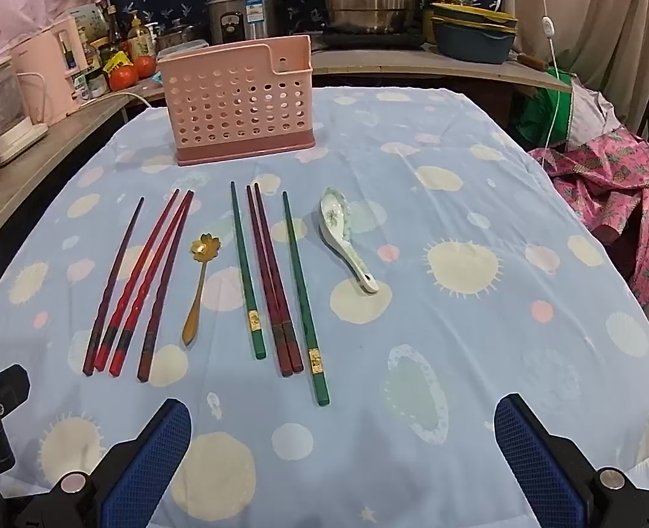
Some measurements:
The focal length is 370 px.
Quick one: the spot at pixel (350, 39) or the spot at pixel (275, 266), which is farther out from the camera?
The more distant is the spot at pixel (350, 39).

What is the depth value of the spot at pixel (270, 513)?
Its depth is about 168 mm.

What depth does the camera see the spot at pixel (541, 398) at?
207 mm from the camera.

Estimate how far from the lens the spot at pixel (414, 323) is.
260 mm from the camera.

How far is the spot at pixel (306, 336) from where the picture was taken?
254 mm.

Distance from the spot at pixel (541, 398) to the spot at pixel (350, 39)?
They're about 971 mm apart.

